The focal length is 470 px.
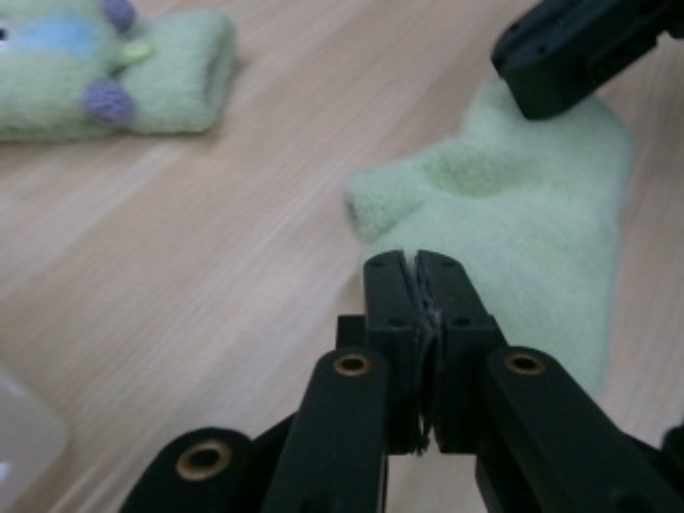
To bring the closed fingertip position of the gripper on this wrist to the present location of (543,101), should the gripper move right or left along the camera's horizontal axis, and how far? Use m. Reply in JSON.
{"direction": "right", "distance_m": 0.042}

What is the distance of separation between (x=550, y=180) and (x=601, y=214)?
21 millimetres

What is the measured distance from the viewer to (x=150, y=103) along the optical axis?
0.170 m

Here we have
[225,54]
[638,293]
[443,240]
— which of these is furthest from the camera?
[225,54]

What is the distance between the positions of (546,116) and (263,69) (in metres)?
0.123

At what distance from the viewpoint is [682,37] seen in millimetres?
123

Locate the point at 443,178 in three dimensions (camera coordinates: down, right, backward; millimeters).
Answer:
(-24, 32, -143)

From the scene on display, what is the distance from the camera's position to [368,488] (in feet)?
0.155

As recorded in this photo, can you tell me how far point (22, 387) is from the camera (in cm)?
12.5

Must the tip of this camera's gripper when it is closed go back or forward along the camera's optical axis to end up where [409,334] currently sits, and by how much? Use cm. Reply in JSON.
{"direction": "back", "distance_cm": 4.1}

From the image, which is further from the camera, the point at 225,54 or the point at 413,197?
the point at 225,54

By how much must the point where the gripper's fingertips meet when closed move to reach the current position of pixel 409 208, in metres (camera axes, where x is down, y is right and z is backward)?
(-0.022, 0.004, -0.028)

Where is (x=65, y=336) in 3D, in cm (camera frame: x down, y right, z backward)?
(2.3, -8.0, -14.0)

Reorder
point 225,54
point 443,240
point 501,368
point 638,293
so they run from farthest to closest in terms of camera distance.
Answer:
point 225,54, point 638,293, point 443,240, point 501,368

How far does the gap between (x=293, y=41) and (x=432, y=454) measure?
18.4 cm

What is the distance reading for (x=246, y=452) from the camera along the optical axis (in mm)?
55

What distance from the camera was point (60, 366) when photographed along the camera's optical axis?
0.136 meters

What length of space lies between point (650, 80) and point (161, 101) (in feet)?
0.723

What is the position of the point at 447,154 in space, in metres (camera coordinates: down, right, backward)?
(-0.032, 0.034, -0.147)

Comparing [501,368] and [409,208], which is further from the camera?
[409,208]

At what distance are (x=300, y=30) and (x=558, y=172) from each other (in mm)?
141

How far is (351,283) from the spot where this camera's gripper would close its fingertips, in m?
0.042

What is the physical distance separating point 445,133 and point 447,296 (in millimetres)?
126

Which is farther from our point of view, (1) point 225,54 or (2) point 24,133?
(1) point 225,54

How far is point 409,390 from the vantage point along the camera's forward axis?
7.3cm

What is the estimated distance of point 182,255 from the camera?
15.6 centimetres

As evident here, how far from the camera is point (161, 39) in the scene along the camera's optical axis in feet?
0.598
